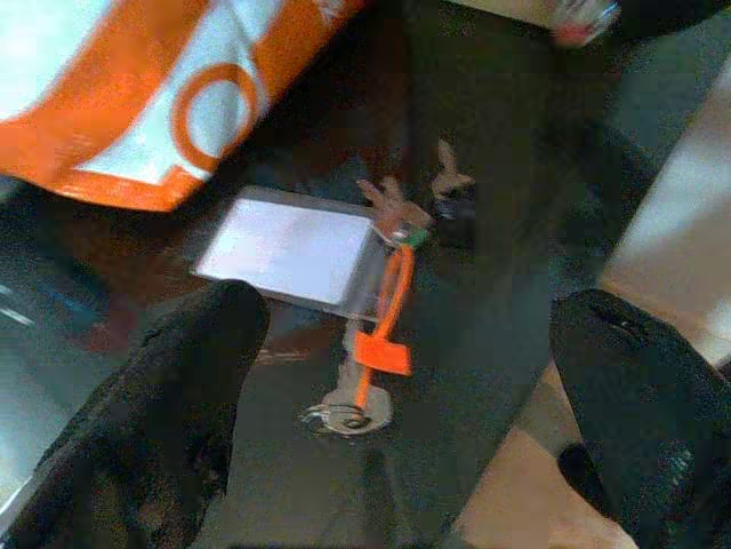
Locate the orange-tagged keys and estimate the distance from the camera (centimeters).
(384, 332), 20.3 centimeters
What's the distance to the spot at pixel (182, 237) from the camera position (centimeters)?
Roughly 26.5 centimeters.
